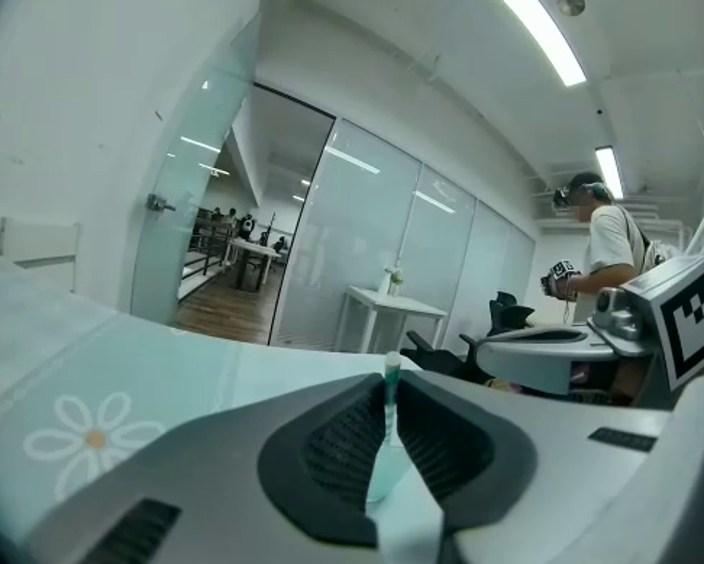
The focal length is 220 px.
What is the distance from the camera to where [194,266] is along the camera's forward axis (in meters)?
3.347

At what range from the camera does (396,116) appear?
6.648 ft

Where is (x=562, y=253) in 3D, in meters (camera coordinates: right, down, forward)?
(4.153, -0.503, 3.121)

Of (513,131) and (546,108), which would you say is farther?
(513,131)

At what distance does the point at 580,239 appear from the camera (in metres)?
2.822

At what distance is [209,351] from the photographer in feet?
1.298

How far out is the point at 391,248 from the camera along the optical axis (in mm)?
2306

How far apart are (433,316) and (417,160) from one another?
1776 millimetres

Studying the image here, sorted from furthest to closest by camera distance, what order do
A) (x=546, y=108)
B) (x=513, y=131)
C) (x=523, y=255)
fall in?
(x=523, y=255), (x=513, y=131), (x=546, y=108)

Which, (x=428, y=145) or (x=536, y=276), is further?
(x=536, y=276)

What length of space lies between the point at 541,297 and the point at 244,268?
5.691m

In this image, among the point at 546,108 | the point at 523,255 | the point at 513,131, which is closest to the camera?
the point at 546,108

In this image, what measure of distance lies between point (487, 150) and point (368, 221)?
2.368 metres

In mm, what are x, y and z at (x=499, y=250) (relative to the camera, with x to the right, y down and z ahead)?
(2381, -495, 3036)

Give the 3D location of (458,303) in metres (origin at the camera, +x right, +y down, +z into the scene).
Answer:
(1.483, 0.329, 2.843)

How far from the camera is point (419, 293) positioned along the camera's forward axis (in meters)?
2.550

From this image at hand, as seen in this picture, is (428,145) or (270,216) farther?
(270,216)

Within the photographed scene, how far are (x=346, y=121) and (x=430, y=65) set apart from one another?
126.8 cm

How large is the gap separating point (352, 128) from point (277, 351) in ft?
7.259

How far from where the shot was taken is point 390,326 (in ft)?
7.713

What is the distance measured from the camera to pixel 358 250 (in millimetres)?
2176

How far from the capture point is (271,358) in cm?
45.7

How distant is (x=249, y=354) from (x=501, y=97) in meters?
3.315
